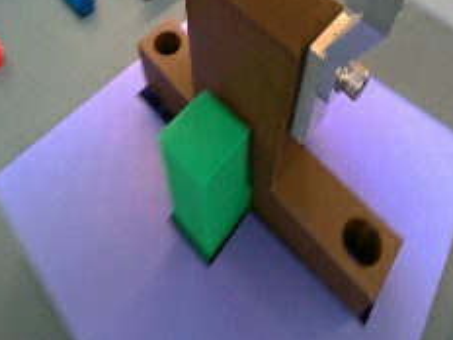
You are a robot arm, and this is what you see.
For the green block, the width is 4.0 cm.
